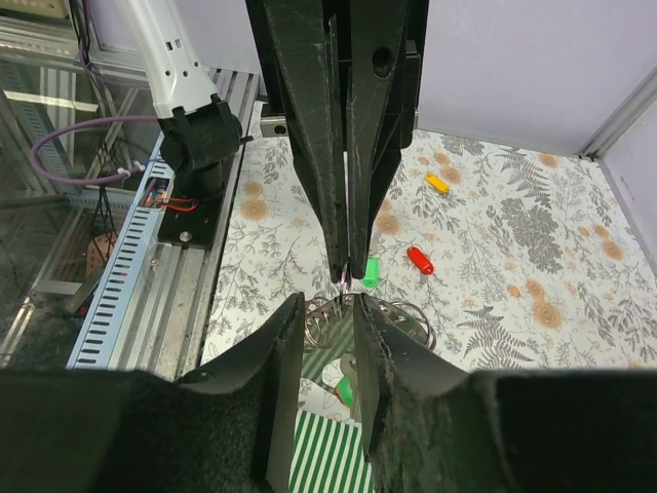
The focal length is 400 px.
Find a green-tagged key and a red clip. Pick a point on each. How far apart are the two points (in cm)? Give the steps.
Green-tagged key: pixel (373, 285), depth ≈ 54.8 cm
Red clip: pixel (414, 252), depth ≈ 58.6 cm
Offset in the image plane ≈ 7.8 cm
Depth offset = 58.6 - 54.8 = 3.8 cm
Straight-line distance = sqrt(offset in the image plane^2 + depth offset^2) = sqrt(7.8^2 + 3.8^2) = 8.7 cm
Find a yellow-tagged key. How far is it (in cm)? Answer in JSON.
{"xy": [429, 177], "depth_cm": 68.8}
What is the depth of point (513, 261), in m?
0.625
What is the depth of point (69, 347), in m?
0.433
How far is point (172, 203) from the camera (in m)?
0.547
